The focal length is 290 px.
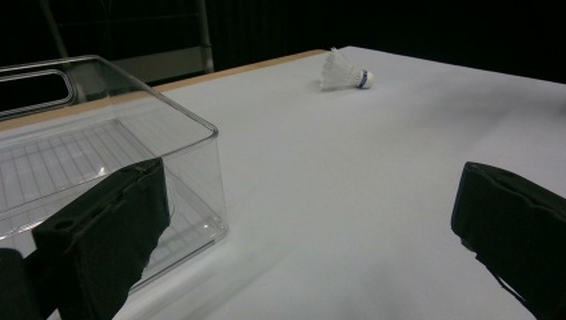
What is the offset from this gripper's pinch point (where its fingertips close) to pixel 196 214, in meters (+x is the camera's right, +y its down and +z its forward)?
(-0.061, 0.026, 0.059)

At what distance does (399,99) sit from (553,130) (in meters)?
0.175

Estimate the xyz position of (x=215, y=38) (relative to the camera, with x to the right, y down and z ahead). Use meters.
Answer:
(-0.399, -0.736, 1.741)

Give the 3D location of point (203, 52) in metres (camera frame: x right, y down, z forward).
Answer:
(-0.486, -0.667, 1.797)

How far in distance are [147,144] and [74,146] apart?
87mm

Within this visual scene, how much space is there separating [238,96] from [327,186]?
22.5 centimetres

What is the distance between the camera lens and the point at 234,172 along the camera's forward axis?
25.8 centimetres

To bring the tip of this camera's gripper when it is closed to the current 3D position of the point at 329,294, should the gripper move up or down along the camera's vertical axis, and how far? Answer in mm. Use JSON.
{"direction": "down", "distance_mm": 69}

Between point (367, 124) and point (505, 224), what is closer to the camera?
point (505, 224)

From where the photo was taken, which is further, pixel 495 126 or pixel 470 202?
pixel 495 126

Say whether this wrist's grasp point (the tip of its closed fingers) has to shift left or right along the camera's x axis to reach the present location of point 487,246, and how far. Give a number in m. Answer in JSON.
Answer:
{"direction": "right", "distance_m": 0.045}

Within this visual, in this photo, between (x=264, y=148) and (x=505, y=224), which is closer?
(x=505, y=224)

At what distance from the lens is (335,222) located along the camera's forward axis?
0.208m

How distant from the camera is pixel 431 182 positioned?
0.816ft

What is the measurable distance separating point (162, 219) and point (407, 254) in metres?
0.160

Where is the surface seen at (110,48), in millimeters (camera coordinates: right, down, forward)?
(-939, -608, 1570)

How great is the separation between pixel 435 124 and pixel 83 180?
37.5 centimetres

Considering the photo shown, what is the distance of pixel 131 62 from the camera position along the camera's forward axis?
1.658 metres

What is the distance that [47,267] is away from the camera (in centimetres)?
5.4

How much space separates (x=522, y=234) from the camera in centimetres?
6.8

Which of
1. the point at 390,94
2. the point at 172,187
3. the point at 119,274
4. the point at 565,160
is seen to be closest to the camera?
the point at 119,274

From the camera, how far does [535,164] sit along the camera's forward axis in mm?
273

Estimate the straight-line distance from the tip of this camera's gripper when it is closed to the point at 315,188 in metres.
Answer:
0.130

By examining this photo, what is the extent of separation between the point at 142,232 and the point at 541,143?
0.396m

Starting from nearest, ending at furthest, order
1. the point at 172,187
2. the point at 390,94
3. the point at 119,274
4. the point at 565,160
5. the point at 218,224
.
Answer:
the point at 119,274, the point at 172,187, the point at 218,224, the point at 565,160, the point at 390,94

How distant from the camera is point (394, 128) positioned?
33.4cm

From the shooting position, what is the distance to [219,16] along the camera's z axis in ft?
5.501
